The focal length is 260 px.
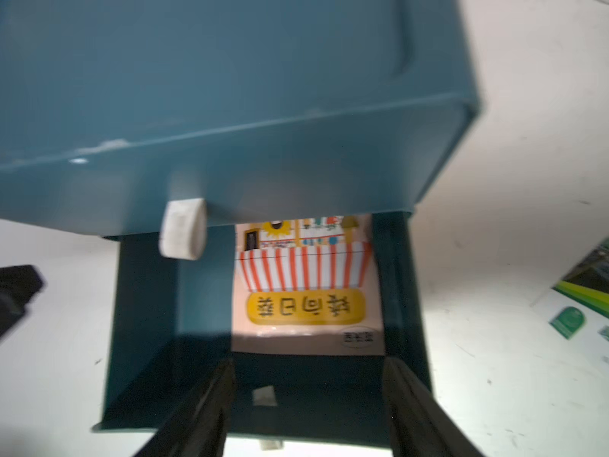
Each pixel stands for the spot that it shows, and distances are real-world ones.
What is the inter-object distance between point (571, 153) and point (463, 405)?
0.243 meters

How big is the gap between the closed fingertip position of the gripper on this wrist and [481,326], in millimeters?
211

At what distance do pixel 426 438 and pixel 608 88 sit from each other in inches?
14.74

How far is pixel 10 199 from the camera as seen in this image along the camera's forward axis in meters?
0.089

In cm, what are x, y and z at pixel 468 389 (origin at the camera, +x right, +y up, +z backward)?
(14.3, -13.0, -22.4)

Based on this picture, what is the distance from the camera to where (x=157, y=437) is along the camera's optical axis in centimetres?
6.2

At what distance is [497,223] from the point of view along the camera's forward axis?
246mm

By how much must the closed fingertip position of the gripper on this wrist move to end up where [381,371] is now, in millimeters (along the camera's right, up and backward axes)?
(57, -50, -97)

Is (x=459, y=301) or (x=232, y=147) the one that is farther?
(x=459, y=301)

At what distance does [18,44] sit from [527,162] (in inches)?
13.93

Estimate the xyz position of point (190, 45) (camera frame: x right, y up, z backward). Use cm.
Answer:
(-2.9, 4.3, -6.4)

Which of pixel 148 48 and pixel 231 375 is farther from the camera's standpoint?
pixel 231 375

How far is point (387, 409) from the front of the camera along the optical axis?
8.7 cm

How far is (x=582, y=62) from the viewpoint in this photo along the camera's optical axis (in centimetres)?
26.1

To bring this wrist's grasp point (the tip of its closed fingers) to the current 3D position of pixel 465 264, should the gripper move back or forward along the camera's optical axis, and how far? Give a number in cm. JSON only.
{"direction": "forward", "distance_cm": 14.9}

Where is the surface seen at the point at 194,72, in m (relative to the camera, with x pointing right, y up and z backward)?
(-0.027, 0.035, -0.061)

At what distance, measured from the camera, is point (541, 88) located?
0.867 ft

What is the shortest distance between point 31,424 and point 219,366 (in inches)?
16.34

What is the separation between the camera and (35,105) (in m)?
0.072

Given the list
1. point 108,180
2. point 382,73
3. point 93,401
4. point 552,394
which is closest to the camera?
point 382,73

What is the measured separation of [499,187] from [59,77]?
0.318m

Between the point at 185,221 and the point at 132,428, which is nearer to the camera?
the point at 185,221

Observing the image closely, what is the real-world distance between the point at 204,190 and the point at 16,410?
0.455 metres

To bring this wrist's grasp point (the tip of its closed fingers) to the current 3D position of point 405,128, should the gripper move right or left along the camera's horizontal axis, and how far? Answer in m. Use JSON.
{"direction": "right", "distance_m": 0.021}

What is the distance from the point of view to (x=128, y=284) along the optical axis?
0.173m

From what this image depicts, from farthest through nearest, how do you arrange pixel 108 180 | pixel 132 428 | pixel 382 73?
pixel 132 428, pixel 108 180, pixel 382 73

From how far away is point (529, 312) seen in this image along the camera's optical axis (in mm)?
226
